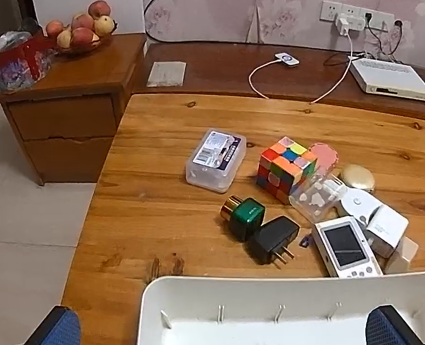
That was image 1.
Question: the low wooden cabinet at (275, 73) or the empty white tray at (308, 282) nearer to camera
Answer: The empty white tray

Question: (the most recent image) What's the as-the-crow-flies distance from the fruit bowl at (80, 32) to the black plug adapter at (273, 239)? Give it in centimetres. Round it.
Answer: Approx. 100 cm

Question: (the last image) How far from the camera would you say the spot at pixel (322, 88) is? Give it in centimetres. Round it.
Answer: Approx. 118 cm

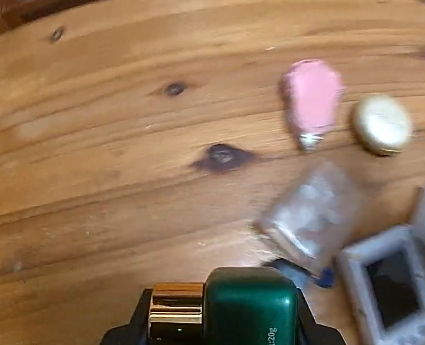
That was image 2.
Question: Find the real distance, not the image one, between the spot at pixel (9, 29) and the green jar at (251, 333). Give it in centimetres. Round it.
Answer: Approx. 96 cm

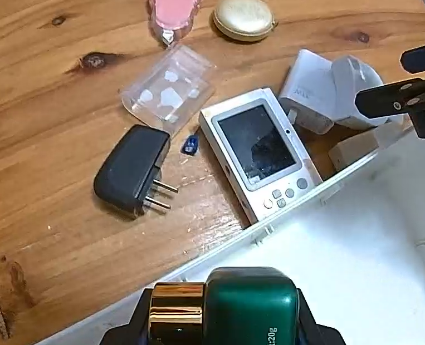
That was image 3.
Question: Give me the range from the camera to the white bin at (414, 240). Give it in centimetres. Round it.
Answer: Approx. 24 cm

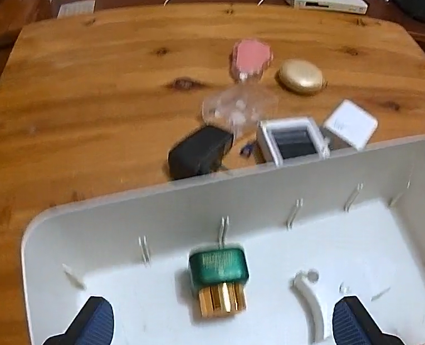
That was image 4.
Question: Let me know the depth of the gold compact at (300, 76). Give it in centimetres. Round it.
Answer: Approx. 37 cm

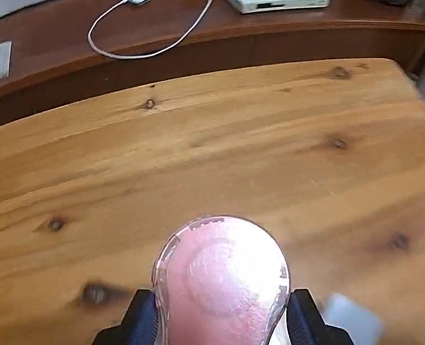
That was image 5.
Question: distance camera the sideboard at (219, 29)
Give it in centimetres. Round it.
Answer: Approx. 88 cm

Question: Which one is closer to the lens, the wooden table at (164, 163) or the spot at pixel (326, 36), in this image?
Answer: The wooden table at (164, 163)

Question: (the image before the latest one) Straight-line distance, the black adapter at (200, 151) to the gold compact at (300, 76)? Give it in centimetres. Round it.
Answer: Approx. 17 cm

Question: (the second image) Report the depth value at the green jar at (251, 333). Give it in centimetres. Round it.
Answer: Approx. 8 cm

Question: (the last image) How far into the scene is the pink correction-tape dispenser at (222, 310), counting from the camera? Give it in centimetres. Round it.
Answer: Approx. 10 cm

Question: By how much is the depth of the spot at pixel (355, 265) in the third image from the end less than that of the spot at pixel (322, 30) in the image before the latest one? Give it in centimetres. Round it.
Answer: 24 cm

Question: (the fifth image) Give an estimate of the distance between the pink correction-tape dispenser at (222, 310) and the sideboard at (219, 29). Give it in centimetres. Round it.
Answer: Approx. 89 cm

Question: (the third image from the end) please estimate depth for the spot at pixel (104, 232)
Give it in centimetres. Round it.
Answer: Approx. 22 cm

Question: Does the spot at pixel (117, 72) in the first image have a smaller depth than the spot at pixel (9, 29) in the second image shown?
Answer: No

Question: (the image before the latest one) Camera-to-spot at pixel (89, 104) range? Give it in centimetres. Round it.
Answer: Approx. 34 cm

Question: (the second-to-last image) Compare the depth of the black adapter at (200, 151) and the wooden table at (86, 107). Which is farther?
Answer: The wooden table

